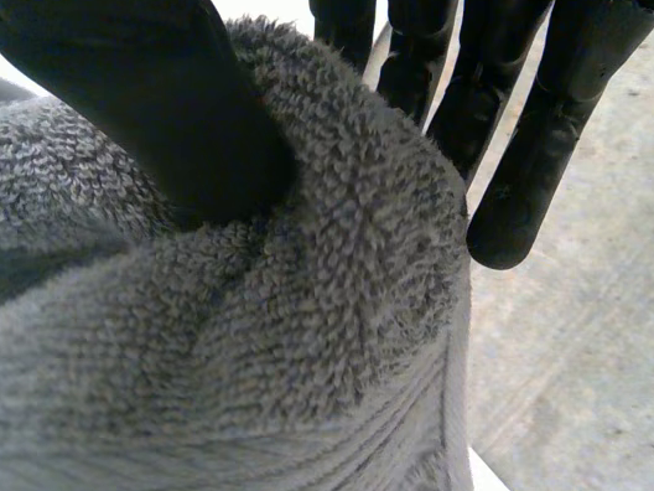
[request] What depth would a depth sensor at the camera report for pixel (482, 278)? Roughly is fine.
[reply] Roughly 683 mm.
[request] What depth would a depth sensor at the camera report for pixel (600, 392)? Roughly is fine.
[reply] Roughly 561 mm.
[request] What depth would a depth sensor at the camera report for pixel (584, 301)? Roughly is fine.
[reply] Roughly 589 mm.
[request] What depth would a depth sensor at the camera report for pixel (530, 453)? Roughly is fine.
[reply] Roughly 602 mm.
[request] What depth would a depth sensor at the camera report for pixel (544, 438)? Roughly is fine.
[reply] Roughly 594 mm.
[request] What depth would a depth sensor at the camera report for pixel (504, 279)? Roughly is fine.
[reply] Roughly 661 mm.
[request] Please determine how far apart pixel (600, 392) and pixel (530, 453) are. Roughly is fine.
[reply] I'd say 119 mm.
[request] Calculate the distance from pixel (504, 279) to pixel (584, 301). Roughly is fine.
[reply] Around 106 mm, point to point.
